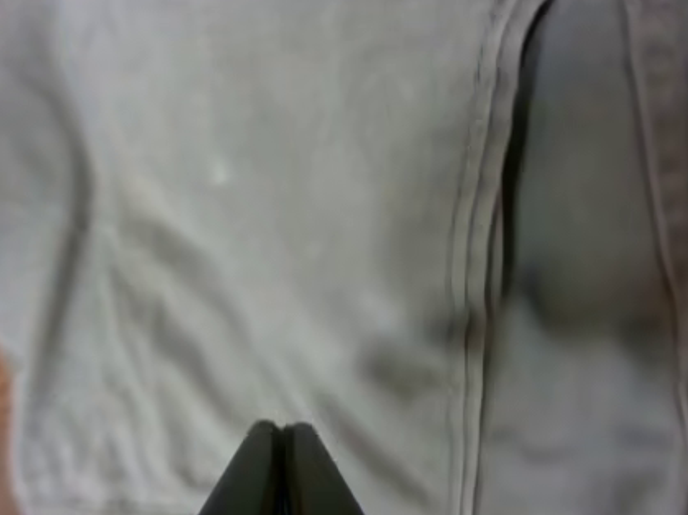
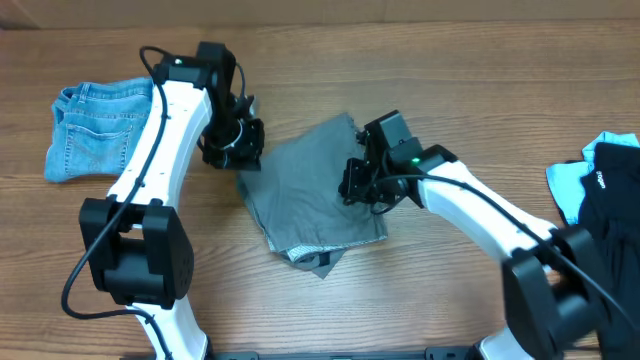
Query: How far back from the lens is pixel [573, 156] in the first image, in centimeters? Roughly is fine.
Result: 13
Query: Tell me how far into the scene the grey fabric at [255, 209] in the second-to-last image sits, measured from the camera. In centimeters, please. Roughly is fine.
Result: 18
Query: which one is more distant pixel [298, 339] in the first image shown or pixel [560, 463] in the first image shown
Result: pixel [298, 339] in the first image shown
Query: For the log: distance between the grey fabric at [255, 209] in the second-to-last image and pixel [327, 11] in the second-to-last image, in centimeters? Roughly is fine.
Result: 7
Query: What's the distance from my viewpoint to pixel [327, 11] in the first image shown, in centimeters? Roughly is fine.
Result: 15
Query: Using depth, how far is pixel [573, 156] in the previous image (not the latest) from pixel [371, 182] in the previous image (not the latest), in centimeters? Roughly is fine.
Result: 5
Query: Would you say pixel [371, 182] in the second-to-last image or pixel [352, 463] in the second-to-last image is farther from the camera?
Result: pixel [352, 463] in the second-to-last image
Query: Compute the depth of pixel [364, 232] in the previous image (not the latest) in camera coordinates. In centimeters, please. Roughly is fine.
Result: 16
